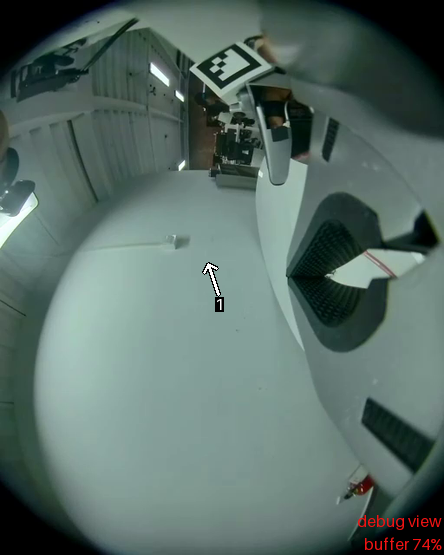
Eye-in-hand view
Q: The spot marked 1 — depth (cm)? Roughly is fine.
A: 72
